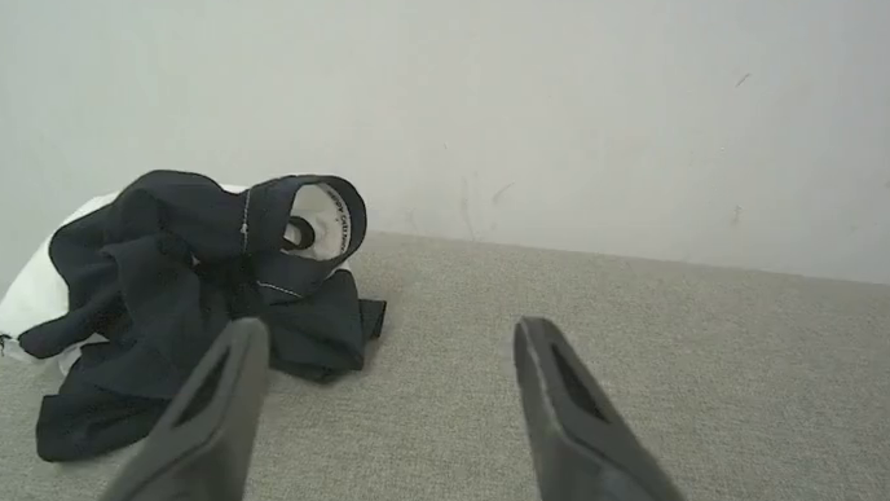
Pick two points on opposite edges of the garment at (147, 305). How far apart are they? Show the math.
Real size ≈ 18.7 cm
Endpoints: (20, 347), (364, 236)
Size in the image = √((364 − 20)² + (347 − 236)²) = 361 px
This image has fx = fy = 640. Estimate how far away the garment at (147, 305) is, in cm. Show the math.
Depth = focal length × real size / size in the image = 640 × 18.7 / 361 = 33.2 cm
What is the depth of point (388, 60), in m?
0.620
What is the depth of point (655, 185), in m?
0.623
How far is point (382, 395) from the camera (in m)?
0.336
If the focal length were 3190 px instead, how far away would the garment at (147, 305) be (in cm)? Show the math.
Depth = focal length × real size / size in the image = 3190 × 18.7 / 361 = 165.2 cm
